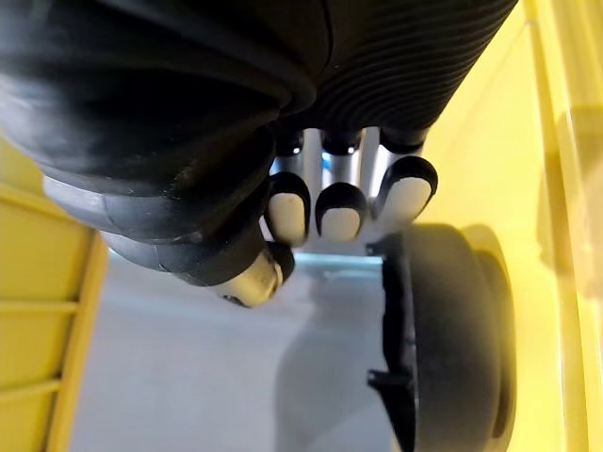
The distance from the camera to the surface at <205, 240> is 6.3 cm.
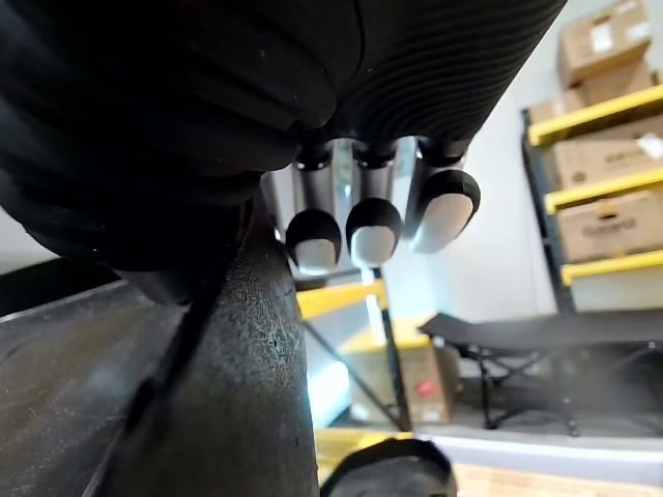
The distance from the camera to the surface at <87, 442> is 7.2 cm.
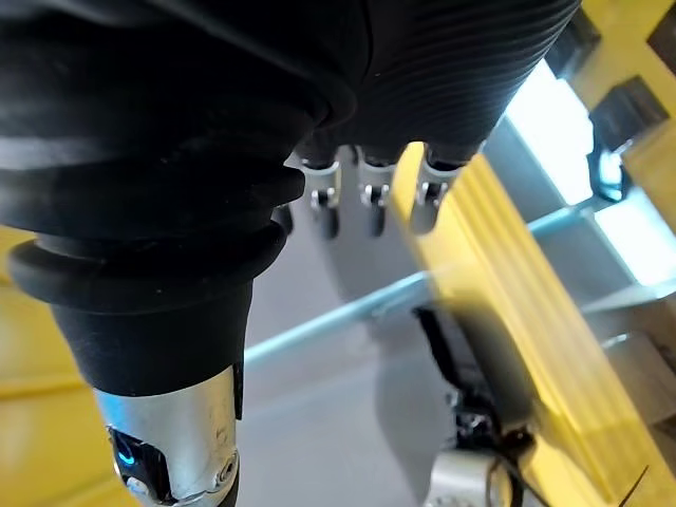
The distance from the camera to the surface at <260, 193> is 6.0 cm.
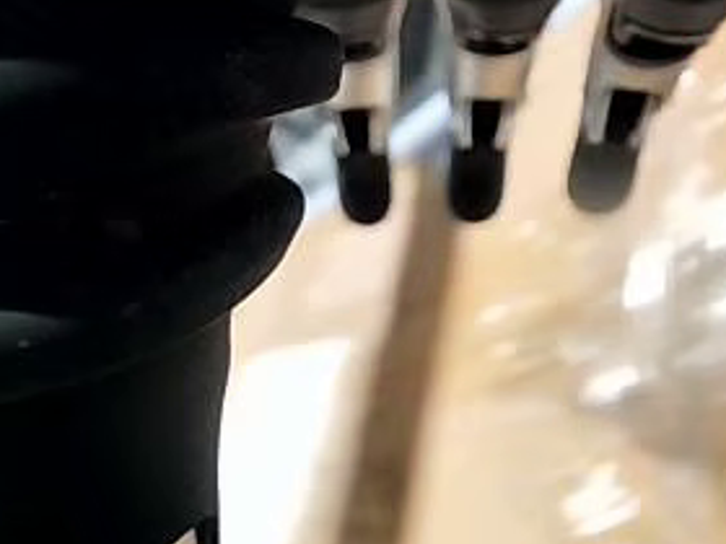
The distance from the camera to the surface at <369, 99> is 14.1 cm.
